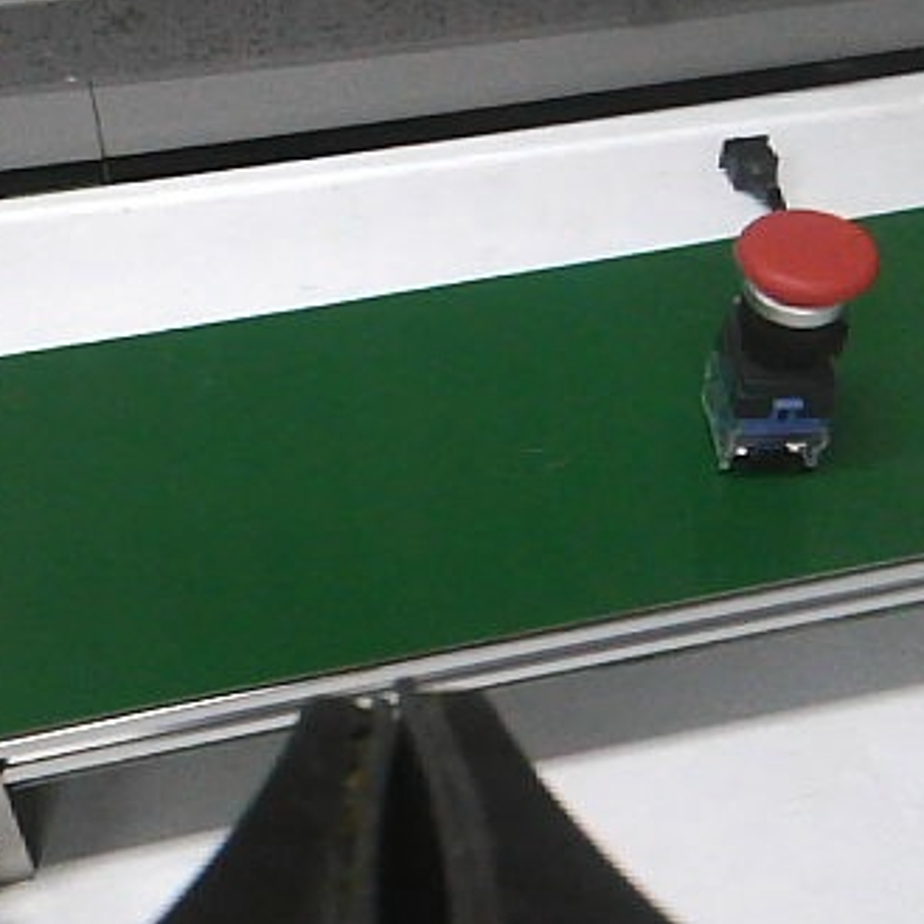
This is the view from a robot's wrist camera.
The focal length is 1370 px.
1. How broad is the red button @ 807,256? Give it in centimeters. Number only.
3.7
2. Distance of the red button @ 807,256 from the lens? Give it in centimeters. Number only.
37.3
